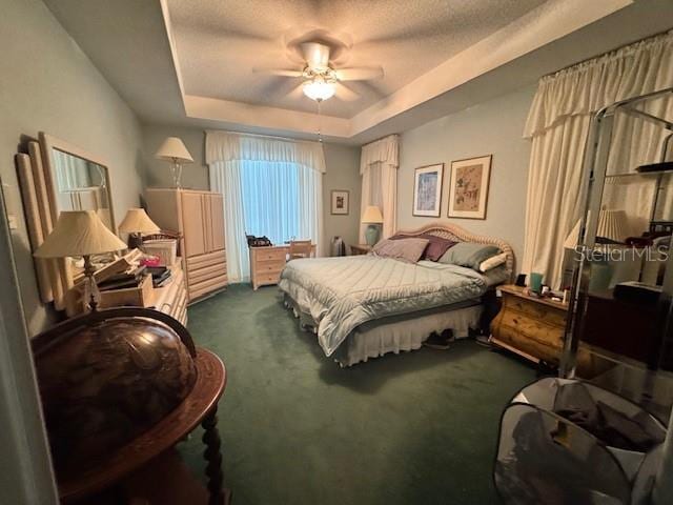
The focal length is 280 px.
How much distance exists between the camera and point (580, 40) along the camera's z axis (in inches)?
78.3

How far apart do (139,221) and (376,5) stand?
252cm

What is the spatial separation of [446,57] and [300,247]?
2977 millimetres

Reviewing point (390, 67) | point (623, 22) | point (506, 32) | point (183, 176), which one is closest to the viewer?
point (623, 22)

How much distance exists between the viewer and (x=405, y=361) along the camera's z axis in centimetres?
244

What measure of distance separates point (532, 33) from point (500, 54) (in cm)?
25

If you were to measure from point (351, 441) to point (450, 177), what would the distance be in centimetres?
319

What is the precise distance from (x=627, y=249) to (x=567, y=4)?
66.0 inches

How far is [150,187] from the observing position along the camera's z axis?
3.97 m

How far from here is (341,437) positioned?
164 centimetres

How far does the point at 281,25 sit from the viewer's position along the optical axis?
2256mm

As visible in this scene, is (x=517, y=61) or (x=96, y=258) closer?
(x=96, y=258)

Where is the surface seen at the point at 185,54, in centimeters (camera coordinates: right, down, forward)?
(-142, -187, 267)

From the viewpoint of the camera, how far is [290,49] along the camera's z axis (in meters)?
2.40

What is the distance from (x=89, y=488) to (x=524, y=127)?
364 centimetres

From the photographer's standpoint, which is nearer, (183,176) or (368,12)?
(368,12)

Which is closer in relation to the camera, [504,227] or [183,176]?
[504,227]

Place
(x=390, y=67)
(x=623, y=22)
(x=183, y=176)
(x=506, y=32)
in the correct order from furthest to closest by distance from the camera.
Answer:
(x=183, y=176)
(x=390, y=67)
(x=506, y=32)
(x=623, y=22)

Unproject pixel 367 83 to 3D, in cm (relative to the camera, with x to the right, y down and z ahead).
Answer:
(36, -196, 328)

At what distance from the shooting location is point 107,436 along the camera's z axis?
28.1 inches

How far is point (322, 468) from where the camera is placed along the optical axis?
4.77 feet

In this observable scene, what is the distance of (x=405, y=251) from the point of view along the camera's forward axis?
3.65 meters

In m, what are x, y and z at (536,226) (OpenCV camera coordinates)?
(1.86, -0.24, 2.62)
